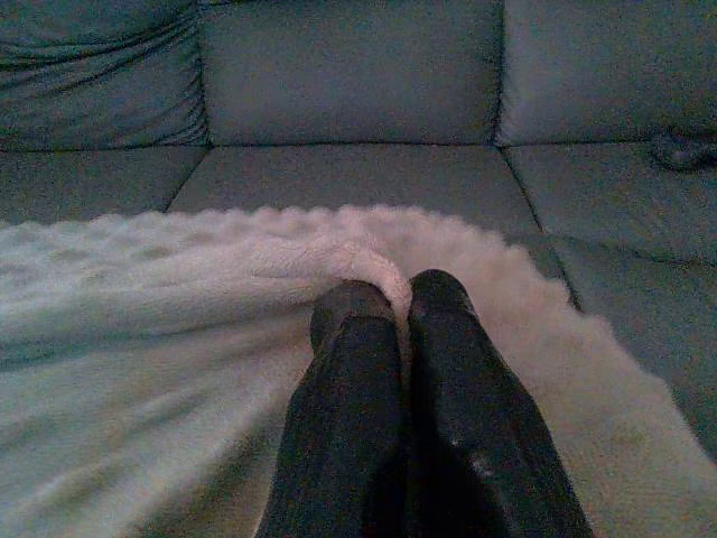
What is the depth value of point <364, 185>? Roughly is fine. 28 in
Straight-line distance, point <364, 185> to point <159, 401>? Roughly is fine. 26 in
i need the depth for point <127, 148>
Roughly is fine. 33 in
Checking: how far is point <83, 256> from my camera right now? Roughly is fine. 5 in
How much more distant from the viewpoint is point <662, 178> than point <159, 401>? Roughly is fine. 23 in
